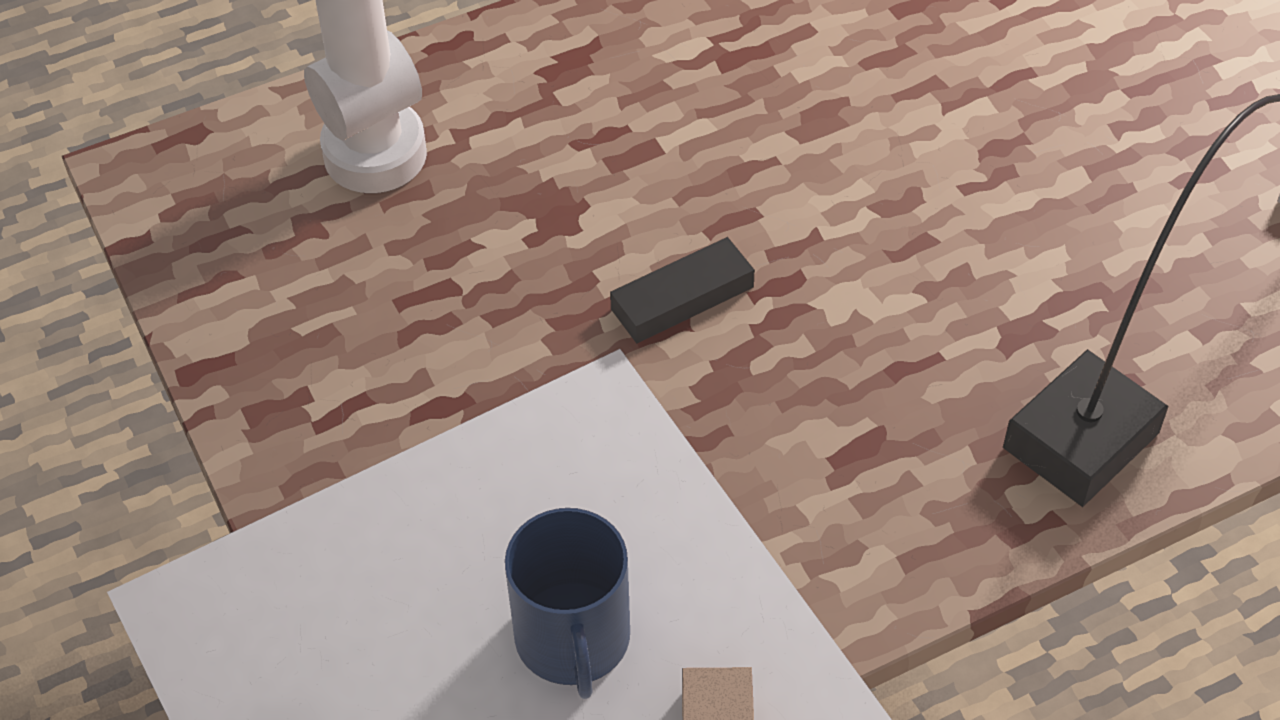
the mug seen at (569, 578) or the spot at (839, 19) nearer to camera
The mug seen at (569, 578).
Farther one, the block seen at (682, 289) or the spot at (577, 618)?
The block seen at (682, 289).
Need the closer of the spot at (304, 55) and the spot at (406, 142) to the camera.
The spot at (406, 142).
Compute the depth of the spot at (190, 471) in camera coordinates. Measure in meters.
2.55 m.
